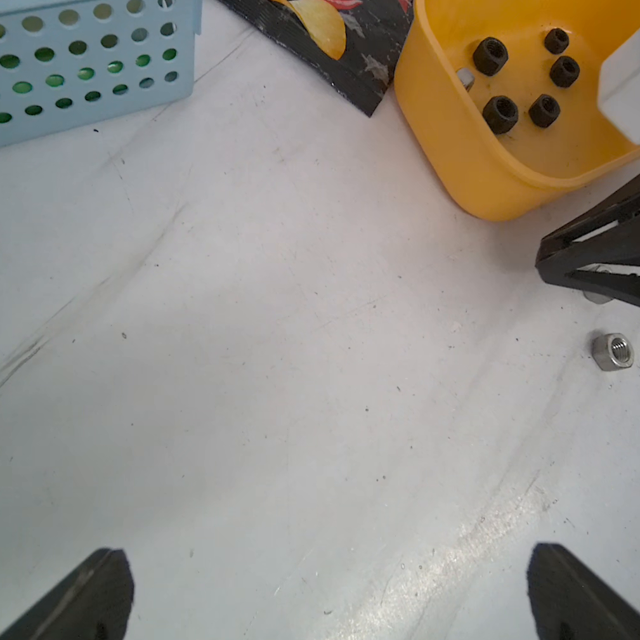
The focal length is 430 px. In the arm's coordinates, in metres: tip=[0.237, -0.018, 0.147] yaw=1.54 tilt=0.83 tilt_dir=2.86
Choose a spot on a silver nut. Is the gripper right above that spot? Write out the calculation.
Silver nut: at (611, 346)
Where the gripper would land: (241, 510)
Gap right in the image ≈ 0.249 m
Gap up in the image ≈ 0.095 m
Image right, in the arm's axes = (cos(yaw), sin(yaw)) = (cos(1.54), sin(1.54)) = (0.031, 1.000)
Image up, in the arm's axes = (-sin(yaw), cos(yaw)) = (-1.000, 0.031)
Move = gap right · image right + gap up · image up = 0.249 · (0.031, 1.000) + 0.095 · (-1.000, 0.031) = (-0.087, 0.252) m
Target = tip + move = (0.237, -0.018) + (-0.087, 0.252) = (0.150, 0.234) m
Distance to move = √((-0.087)² + 0.252²) = 0.267 m
Lined up (within 0.02 m)? 0.267 ≥ 0.02, so no
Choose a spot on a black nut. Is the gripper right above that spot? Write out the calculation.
Black nut: at (488, 53)
Where the gripper would land: (241, 510)
Gap right in the image ≈ 0.171 m
Gap up in the image ≈ 0.304 m
Image right, in the arm's axes = (cos(yaw), sin(yaw)) = (cos(1.54), sin(1.54)) = (0.031, 1.000)
Image up, in the arm's axes = (-sin(yaw), cos(yaw)) = (-1.000, 0.031)
Move = gap right · image right + gap up · image up = 0.171 · (0.031, 1.000) + 0.304 · (-1.000, 0.031) = (-0.299, 0.180) m
Target = tip + move = (0.237, -0.018) + (-0.299, 0.180) = (-0.062, 0.162) m
Distance to move = √((-0.299)² + 0.180²) = 0.349 m
Lined up (within 0.02 m)? 0.349 ≥ 0.02, so no
